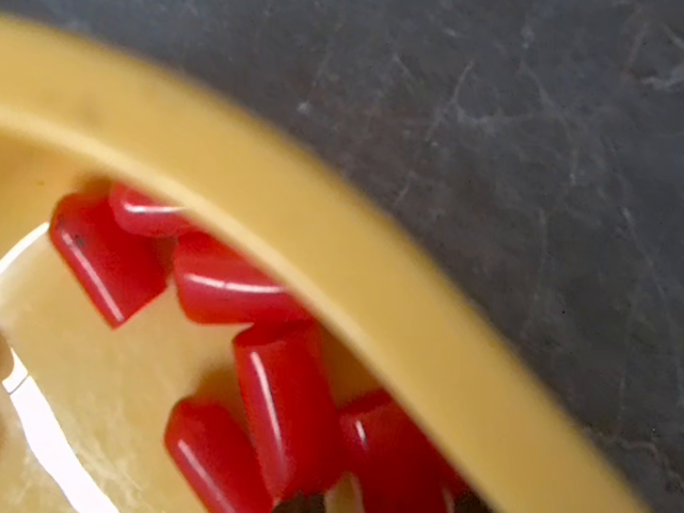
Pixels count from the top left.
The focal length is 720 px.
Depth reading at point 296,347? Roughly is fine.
100 mm.
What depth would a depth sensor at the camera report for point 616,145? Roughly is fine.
101 mm.
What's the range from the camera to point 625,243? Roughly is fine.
104 mm.
